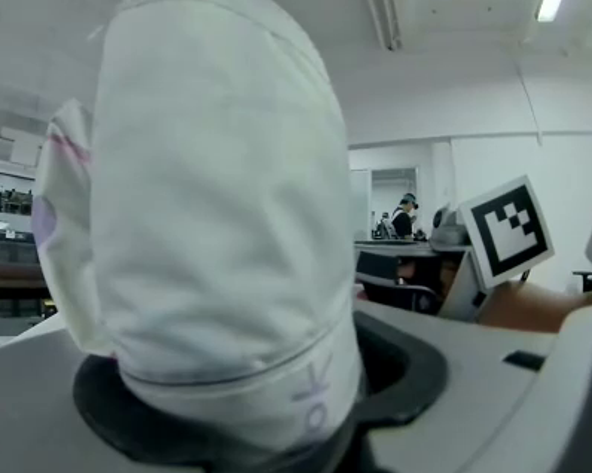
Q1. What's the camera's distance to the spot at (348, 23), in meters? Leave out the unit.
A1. 2.015

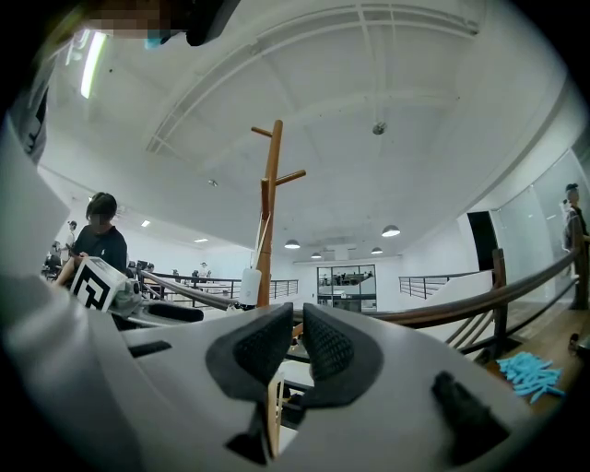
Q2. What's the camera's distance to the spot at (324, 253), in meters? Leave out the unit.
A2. 7.134

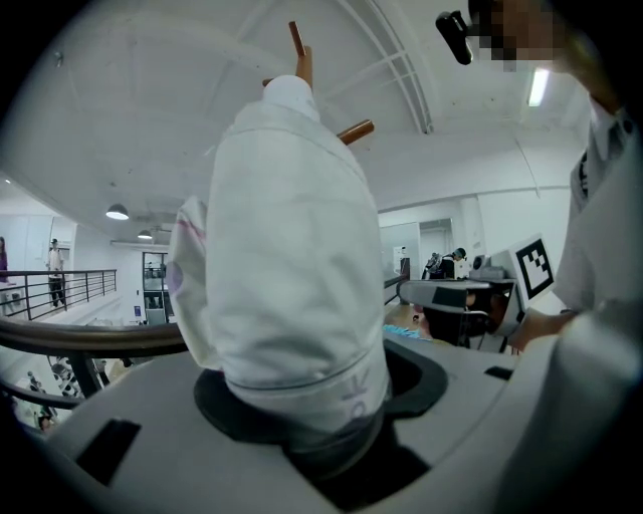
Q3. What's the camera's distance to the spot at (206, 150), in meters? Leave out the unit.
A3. 2.237

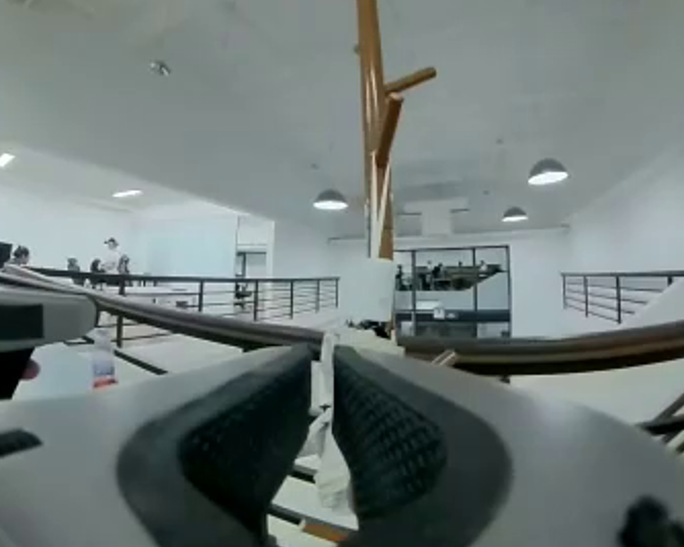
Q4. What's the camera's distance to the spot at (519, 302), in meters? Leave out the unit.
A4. 6.985

